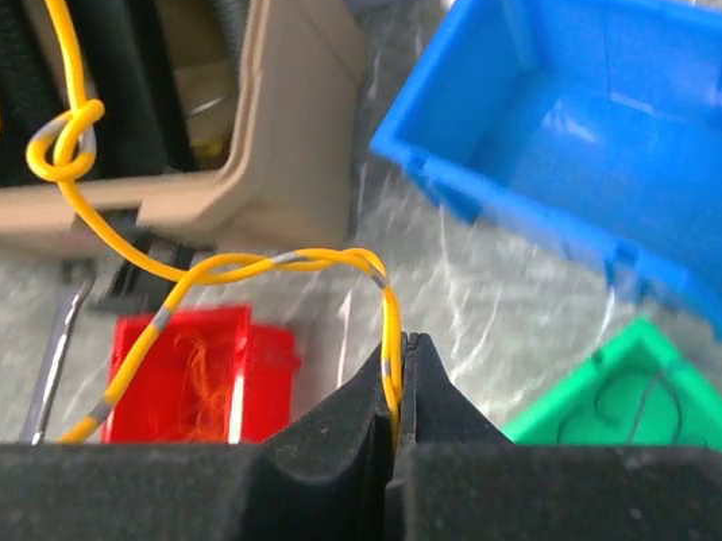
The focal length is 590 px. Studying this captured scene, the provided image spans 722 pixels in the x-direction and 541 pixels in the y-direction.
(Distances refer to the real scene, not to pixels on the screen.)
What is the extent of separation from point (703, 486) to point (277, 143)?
360mm

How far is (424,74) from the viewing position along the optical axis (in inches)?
14.52

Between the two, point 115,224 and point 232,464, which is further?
point 115,224

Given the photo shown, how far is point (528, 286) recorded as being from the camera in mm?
418

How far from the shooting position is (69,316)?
0.60m

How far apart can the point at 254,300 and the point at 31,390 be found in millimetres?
254

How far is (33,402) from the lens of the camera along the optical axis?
0.59 meters

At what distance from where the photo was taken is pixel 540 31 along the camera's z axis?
40.1 centimetres

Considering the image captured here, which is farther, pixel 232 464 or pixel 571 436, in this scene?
pixel 571 436

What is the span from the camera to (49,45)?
450mm

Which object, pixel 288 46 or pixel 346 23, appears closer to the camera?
pixel 288 46

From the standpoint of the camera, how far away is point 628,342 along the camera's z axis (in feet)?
1.01

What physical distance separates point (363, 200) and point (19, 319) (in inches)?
15.19

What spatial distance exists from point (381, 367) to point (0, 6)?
424mm

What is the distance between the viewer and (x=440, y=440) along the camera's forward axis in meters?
0.08

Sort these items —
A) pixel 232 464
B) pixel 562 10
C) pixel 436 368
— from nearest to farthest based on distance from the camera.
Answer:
pixel 232 464, pixel 436 368, pixel 562 10

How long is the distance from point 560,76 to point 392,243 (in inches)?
7.36

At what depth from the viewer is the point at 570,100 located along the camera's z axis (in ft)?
1.43

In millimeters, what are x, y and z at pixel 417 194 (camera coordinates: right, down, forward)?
(47, -62, 476)

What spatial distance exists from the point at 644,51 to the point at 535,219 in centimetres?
14.6

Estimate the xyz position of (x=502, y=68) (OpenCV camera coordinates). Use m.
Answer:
(0.108, -0.154, 0.436)

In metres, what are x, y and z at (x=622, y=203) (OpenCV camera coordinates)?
(0.188, -0.048, 0.400)

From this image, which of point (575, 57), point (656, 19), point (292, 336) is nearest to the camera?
point (656, 19)
